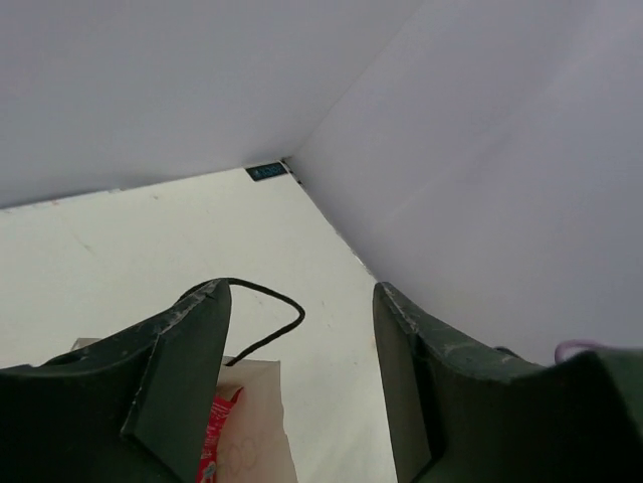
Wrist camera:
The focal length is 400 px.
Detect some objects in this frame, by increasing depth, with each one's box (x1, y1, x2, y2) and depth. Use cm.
- white paper bag: [216, 359, 297, 483]; 27.6 cm
- black digital clock: [246, 162, 287, 181]; 77.2 cm

